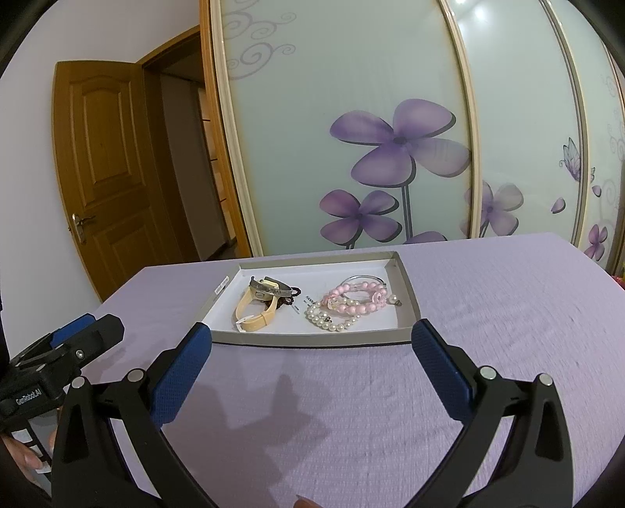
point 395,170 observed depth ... 713 mm.
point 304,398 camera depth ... 206 mm.
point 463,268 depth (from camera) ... 356 mm.
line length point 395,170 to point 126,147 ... 1595 mm.
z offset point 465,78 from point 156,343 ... 214 mm.
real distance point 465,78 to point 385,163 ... 444 mm.
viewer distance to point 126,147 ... 1112 mm.
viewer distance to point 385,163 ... 708 mm.
